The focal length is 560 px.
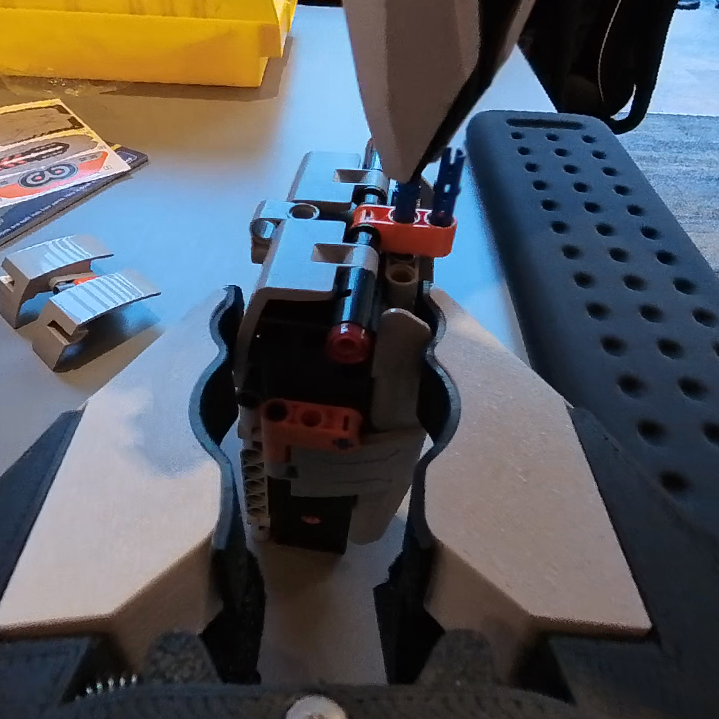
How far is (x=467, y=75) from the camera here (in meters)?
0.09

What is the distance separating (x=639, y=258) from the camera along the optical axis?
0.919ft

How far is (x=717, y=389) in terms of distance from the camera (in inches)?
8.82

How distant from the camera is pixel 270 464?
5.57 inches

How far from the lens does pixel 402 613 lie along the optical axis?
0.18 metres

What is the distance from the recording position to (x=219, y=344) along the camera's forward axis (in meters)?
0.11

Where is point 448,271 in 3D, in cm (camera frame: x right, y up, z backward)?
(4.6, 4.7, -29.6)

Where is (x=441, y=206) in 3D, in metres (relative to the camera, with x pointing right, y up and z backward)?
(0.017, 0.033, -0.119)

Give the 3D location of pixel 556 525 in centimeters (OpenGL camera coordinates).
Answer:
(2.5, -2.2, -7.5)

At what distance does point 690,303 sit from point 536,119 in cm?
19.0

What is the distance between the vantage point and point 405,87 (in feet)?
0.30

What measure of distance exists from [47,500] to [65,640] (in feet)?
0.07

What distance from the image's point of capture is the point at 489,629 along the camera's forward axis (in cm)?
6.8

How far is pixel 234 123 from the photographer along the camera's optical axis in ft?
1.30
